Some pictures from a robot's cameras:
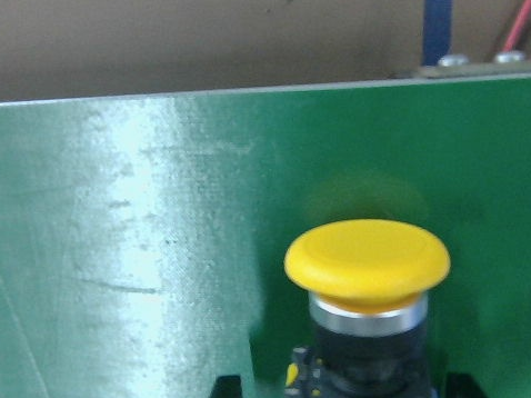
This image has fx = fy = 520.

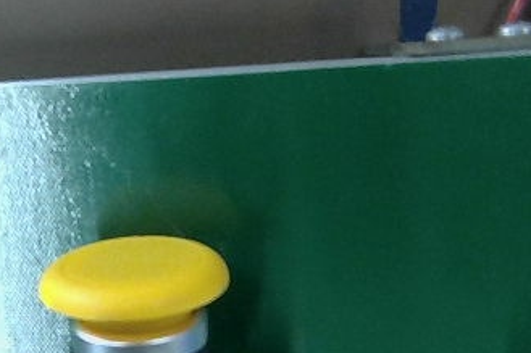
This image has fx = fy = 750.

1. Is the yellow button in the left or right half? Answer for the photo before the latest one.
right
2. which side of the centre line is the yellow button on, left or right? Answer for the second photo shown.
left
